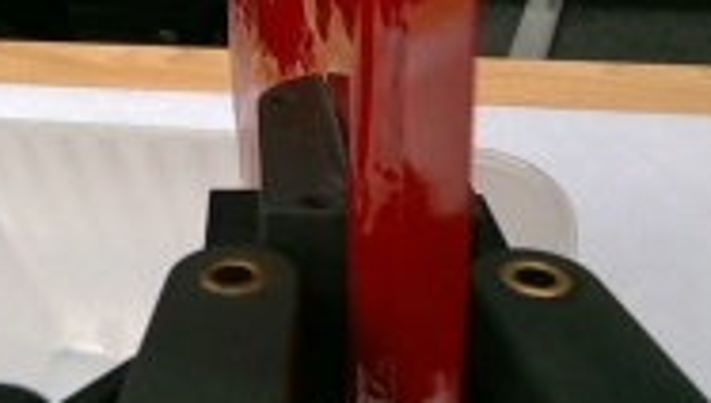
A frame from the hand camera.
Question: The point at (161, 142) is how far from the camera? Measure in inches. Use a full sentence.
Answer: The depth of the point at (161, 142) is 8.8 in.

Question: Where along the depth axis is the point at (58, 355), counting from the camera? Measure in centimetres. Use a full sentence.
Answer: The point at (58, 355) is at a depth of 27.8 cm.

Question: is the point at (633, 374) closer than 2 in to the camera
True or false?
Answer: False

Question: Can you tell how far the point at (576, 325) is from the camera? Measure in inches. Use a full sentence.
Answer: The distance from the camera to the point at (576, 325) is 2.8 in.

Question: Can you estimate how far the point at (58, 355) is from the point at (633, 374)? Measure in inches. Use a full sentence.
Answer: The distance of the point at (633, 374) from the point at (58, 355) is about 9.8 in.

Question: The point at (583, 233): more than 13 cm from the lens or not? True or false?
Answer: True

